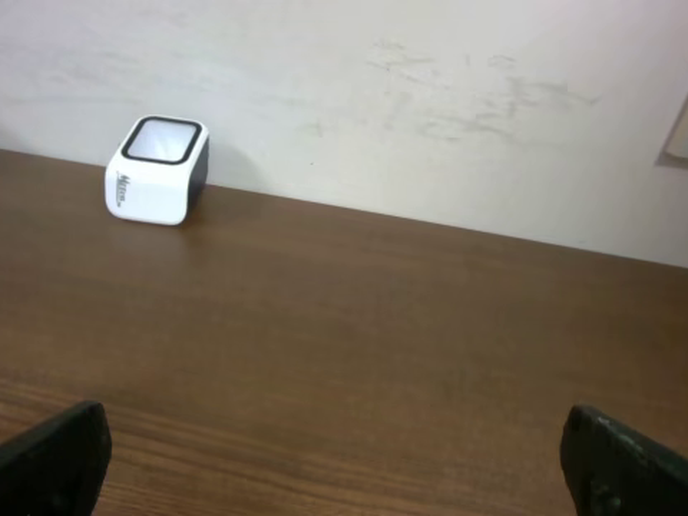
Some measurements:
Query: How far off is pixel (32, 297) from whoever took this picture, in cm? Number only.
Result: 37.7
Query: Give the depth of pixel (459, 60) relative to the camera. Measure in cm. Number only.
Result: 53.8
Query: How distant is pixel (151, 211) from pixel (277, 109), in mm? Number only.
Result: 202
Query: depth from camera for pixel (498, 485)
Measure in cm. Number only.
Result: 29.0
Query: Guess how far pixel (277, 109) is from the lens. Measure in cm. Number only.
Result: 58.2
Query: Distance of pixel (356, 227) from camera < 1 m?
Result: Yes
